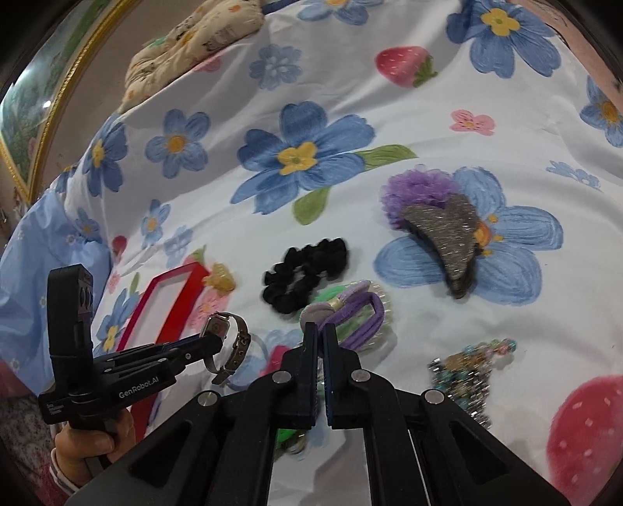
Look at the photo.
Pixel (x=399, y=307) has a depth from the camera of 16.8 centimetres.
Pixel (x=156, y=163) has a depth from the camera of 44.0 centimetres.
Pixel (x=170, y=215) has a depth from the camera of 50.1 centimetres.
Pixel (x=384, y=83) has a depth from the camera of 33.1 centimetres.
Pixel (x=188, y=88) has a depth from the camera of 35.2 centimetres.
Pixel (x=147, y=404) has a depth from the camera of 20.8 centimetres.
